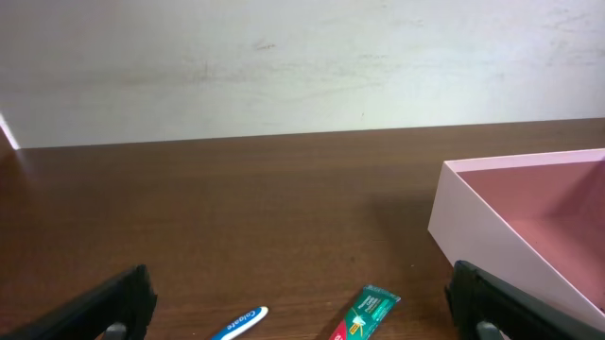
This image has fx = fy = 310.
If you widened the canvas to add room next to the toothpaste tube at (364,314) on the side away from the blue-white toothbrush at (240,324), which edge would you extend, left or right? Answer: right
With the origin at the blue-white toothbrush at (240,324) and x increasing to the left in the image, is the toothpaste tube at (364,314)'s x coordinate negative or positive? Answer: negative
